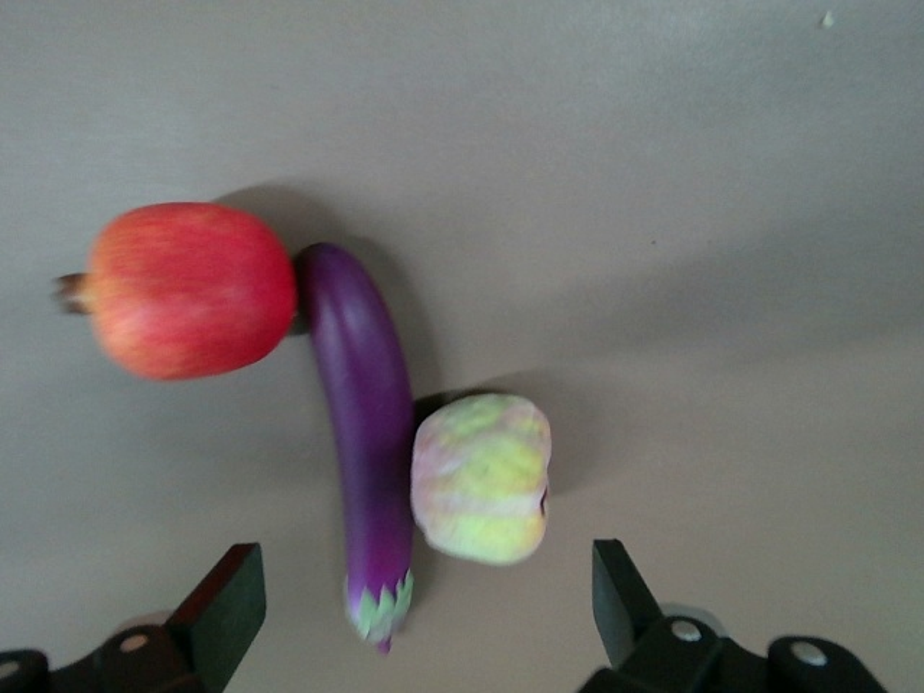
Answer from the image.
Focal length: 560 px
Q: Looking at the image, how far left or right of the fingertips is the peach-like fruit at pixel (x=481, y=477) (inches)?
A: right: 0.7
Q: Does the end effector have to travel left to line up with the eggplant at pixel (x=361, y=417)?
A: Yes.
Q: Along the approach axis only, how far from the fingertips to the eggplant at pixel (x=361, y=417) (inches)?
A: 3.7
Q: To center the gripper's aim on the eggplant at pixel (x=361, y=417), which vertical direction in the camera picture?
A: up
